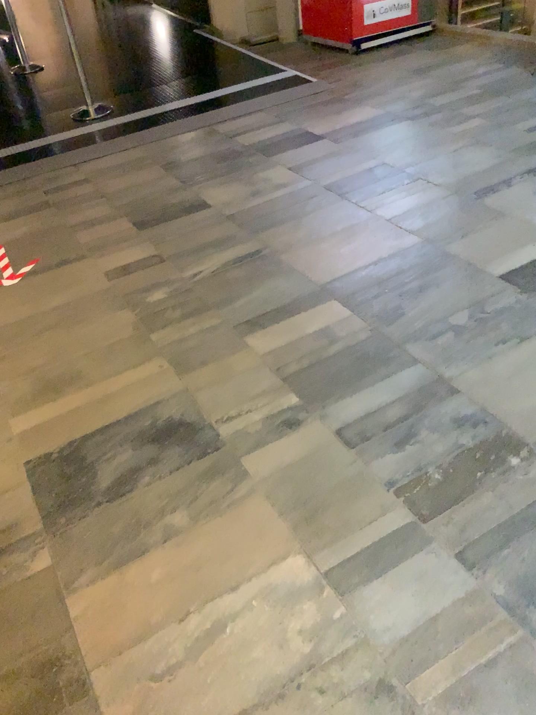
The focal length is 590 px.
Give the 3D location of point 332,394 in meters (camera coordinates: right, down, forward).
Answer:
(0.23, 0.15, 2.07)

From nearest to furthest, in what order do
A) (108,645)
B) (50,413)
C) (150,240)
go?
(108,645)
(50,413)
(150,240)

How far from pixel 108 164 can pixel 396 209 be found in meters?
2.16

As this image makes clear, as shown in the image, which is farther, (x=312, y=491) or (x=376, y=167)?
(x=376, y=167)

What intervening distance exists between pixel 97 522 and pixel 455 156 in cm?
297

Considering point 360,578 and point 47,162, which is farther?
point 47,162

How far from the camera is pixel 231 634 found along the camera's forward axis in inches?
56.5

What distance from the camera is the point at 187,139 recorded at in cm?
442

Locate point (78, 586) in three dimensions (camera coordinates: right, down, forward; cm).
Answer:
(-50, 63, 158)

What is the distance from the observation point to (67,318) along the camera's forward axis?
266 centimetres

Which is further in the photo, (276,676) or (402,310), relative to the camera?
(402,310)

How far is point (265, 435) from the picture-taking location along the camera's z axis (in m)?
1.95

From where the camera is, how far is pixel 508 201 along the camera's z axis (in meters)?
3.02

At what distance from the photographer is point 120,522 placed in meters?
1.74

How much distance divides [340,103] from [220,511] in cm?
387

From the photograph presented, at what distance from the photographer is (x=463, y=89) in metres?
4.58

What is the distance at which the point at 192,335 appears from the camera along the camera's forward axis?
244 cm

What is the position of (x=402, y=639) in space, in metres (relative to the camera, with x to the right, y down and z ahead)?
(0.31, 0.67, 1.38)

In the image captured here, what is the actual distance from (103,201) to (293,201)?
1206 millimetres

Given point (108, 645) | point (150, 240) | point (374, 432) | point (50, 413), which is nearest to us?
point (108, 645)

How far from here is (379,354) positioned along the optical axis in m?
2.21

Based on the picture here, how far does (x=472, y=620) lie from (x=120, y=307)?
1.91 meters

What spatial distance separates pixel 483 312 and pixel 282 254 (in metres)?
1.01
